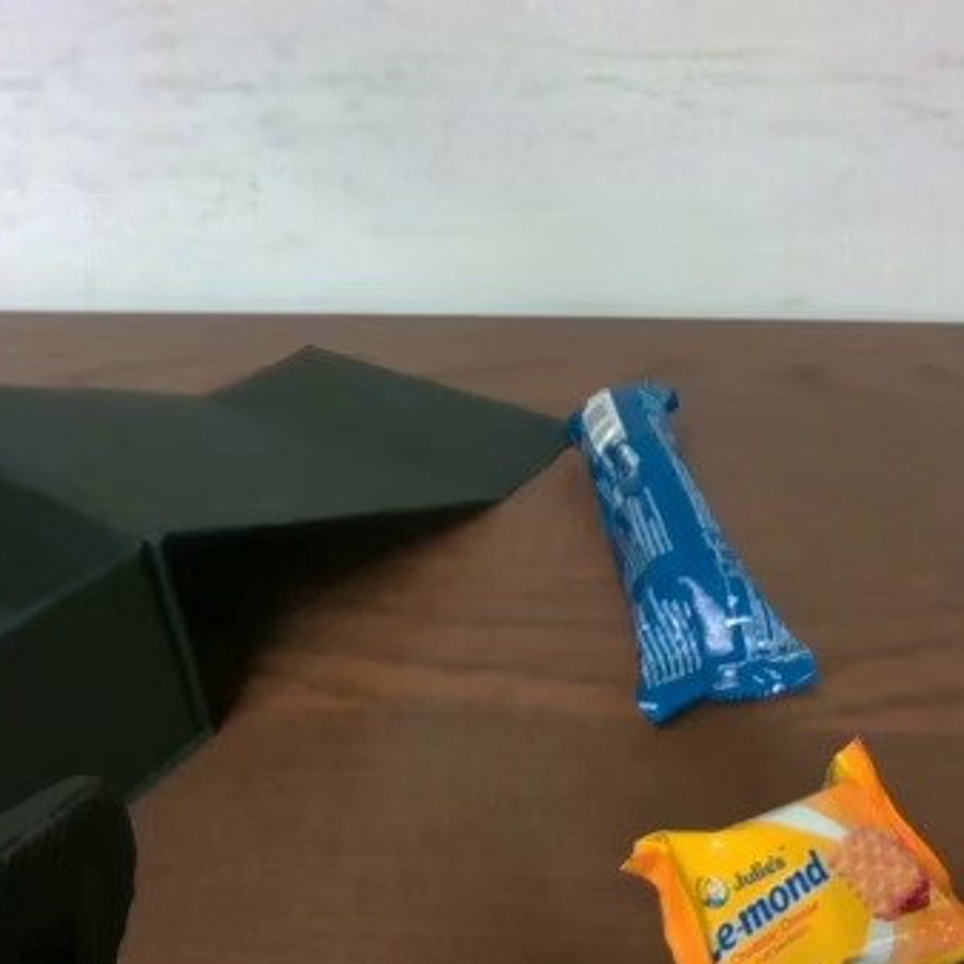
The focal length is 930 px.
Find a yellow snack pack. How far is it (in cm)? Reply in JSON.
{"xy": [817, 914], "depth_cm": 23.1}
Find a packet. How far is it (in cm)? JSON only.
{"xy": [717, 645], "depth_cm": 30.0}
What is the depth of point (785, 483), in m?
0.433
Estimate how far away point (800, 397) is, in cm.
50.5
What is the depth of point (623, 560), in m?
0.352
